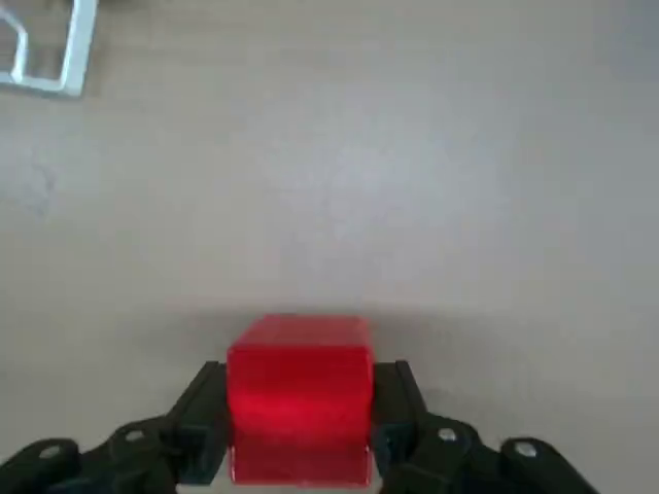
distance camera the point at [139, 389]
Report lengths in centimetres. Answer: 22.5 cm
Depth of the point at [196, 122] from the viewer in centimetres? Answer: 22.3 cm
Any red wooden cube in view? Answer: Yes
